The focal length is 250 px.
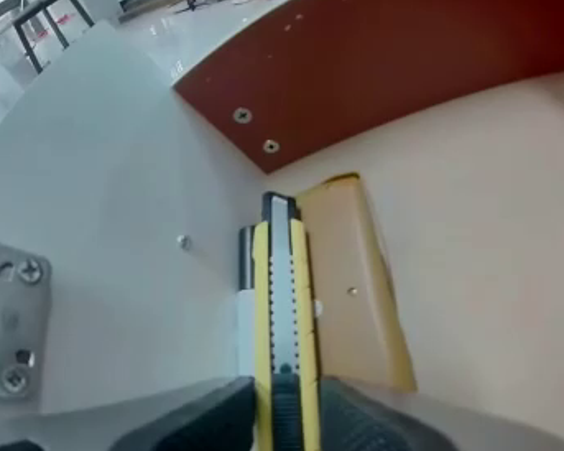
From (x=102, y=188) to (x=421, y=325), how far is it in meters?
0.169

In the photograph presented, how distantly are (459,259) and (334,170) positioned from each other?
10.1cm

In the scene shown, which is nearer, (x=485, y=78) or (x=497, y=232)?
(x=497, y=232)

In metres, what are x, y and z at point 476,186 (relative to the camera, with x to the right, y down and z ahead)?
(0.110, -0.025, 0.121)

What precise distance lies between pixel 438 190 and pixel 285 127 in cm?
11.0

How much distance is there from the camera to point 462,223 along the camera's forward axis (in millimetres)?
119

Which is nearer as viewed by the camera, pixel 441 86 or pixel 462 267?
pixel 462 267

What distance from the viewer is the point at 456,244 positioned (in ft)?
0.382

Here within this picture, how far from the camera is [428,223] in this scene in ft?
0.422

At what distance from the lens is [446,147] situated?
140mm

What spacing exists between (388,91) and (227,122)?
111 millimetres

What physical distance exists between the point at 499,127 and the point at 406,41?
0.257 ft

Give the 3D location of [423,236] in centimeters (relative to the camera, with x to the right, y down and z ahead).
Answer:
(7.9, 0.5, 12.7)

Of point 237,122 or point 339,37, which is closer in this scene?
point 339,37

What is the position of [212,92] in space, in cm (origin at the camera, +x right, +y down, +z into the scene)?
(-4.4, -8.5, 15.1)

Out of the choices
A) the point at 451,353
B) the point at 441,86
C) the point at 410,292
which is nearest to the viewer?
the point at 451,353

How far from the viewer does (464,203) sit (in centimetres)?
12.2

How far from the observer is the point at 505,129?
0.123m

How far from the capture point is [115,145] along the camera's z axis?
0.374 ft

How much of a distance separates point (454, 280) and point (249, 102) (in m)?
0.162

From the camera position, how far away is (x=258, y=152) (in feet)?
0.633

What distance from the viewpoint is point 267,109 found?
0.533 feet

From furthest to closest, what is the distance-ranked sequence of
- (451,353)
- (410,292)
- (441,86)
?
(441,86), (410,292), (451,353)
